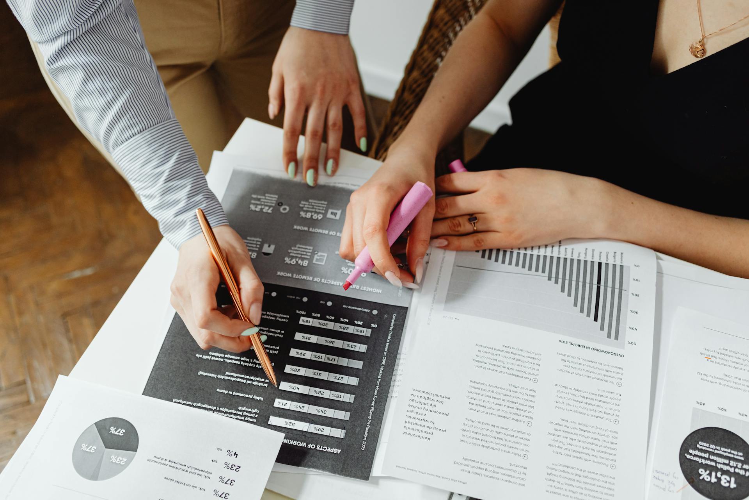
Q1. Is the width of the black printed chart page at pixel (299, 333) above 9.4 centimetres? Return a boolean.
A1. true

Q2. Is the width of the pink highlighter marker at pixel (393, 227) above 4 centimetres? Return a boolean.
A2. false

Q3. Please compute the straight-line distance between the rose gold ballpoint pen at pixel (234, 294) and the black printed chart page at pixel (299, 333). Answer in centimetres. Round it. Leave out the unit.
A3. 6

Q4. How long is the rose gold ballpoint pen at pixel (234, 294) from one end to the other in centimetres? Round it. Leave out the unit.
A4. 16

